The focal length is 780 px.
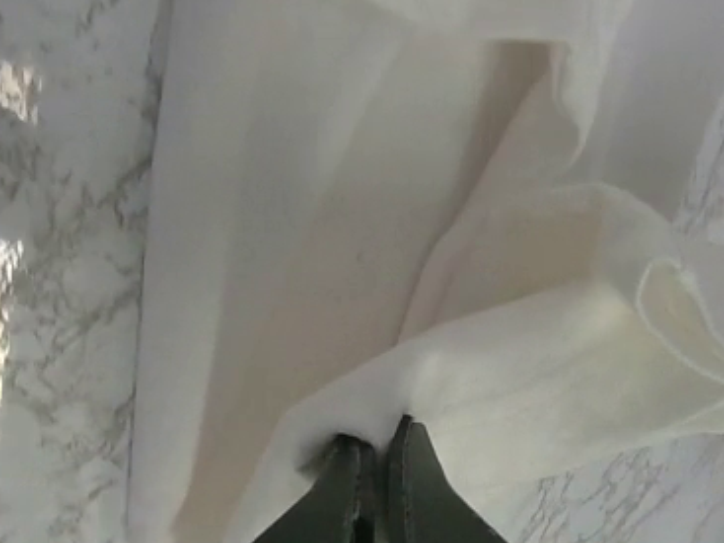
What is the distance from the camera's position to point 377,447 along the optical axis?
125 mm

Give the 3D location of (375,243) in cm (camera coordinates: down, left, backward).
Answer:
(-0.8, -0.4, -22.8)

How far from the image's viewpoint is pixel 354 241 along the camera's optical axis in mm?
223

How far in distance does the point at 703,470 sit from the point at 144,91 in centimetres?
46.0

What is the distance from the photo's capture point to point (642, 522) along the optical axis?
1.528 ft

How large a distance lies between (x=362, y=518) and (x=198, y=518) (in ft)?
0.491

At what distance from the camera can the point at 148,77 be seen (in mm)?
169

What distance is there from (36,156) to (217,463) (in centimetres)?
10.4

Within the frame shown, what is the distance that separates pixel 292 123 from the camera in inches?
7.67

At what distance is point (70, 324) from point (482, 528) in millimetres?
123

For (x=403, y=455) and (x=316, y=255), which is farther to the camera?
(x=316, y=255)

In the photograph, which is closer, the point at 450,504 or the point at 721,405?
the point at 450,504

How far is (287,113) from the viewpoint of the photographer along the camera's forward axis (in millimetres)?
193

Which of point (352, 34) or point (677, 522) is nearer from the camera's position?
point (352, 34)

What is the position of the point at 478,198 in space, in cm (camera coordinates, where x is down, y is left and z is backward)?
(-2.2, -3.5, -23.7)

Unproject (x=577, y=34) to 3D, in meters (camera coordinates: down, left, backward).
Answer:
(-0.067, -0.061, -0.222)

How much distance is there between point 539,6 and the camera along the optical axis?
0.214 metres

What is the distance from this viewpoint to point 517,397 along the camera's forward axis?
0.569ft

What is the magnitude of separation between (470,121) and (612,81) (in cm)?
6.6

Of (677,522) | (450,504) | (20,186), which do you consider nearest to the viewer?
(450,504)

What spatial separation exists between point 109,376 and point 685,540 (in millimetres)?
486

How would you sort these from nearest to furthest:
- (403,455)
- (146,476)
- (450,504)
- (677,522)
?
1. (450,504)
2. (403,455)
3. (146,476)
4. (677,522)

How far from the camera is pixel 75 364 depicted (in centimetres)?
18.4
